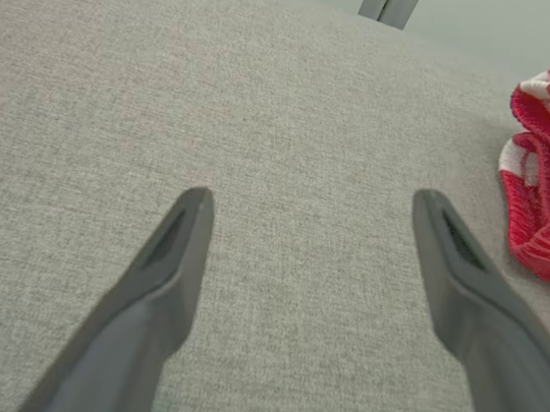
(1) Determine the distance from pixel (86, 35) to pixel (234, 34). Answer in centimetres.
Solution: 8.7 centimetres
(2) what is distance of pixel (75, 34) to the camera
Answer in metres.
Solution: 0.248 metres
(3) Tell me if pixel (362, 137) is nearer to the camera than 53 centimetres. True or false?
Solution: true
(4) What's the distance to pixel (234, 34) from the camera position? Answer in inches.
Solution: 11.7 inches
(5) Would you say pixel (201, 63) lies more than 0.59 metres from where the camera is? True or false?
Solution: false
